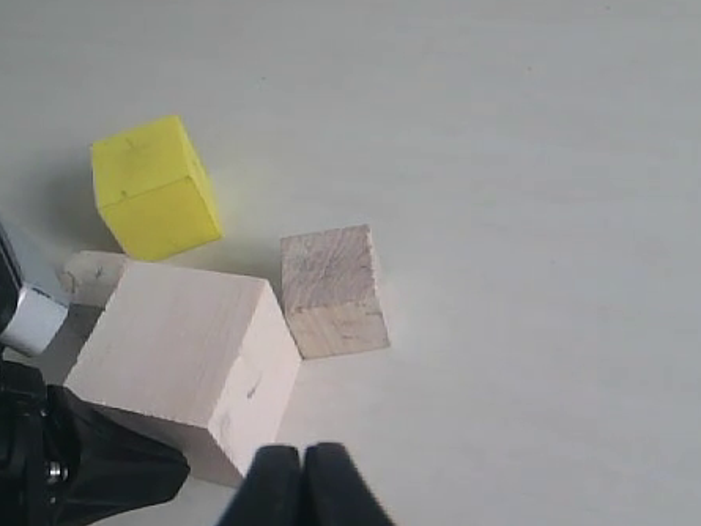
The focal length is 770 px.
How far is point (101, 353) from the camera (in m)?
0.38
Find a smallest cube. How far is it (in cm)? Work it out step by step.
Pixel: (334, 317)
Edge pixels: (323, 232), (340, 354)
Apparent span = √((340 − 323)² + (354 − 232)²) = 123 px
True span ≈ 6.8 cm
Distance from the camera = focal length × true span / apparent span = 770 × 6.8 / 123 = 42.6 cm
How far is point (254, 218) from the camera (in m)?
0.52
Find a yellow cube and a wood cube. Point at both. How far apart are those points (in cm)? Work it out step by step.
Yellow cube: at (148, 175), depth ≈ 46.5 cm
Wood cube: at (191, 359), depth ≈ 36.0 cm
Difference across the image ≈ 10.8 cm
Depth difference = 46.5 − 36.0 = 10.5 cm
Distance = √(difference across the image² + depth difference²) = √(10.8² + 10.5²) = 15.1 cm
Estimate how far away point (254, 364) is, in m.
0.39
